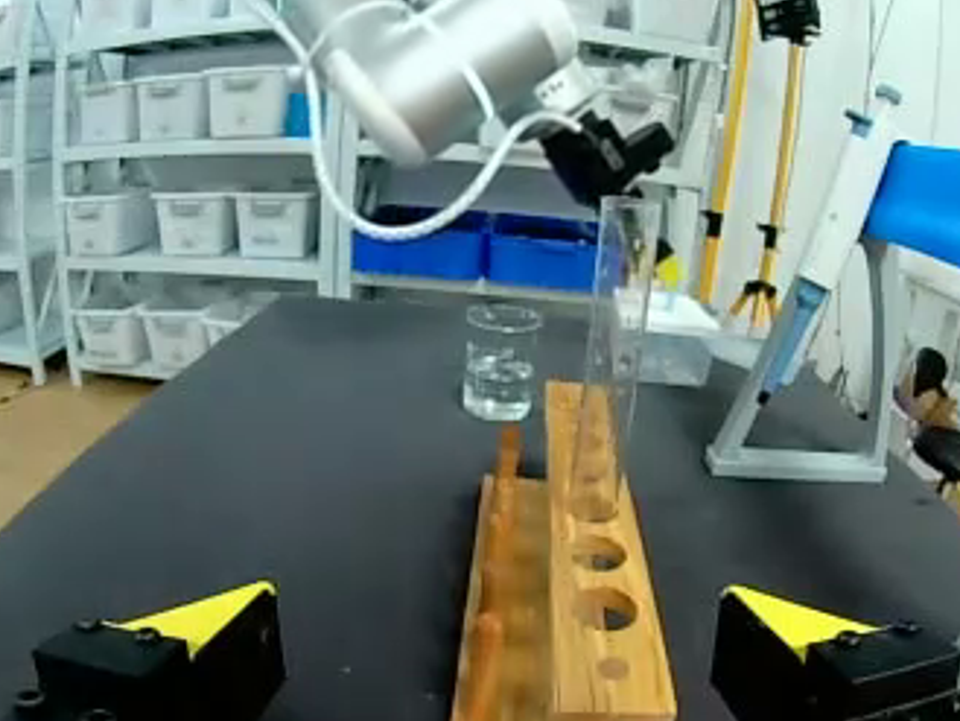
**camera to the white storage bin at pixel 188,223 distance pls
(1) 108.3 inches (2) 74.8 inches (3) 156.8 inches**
2

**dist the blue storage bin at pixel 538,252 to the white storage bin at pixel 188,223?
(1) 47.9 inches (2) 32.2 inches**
1

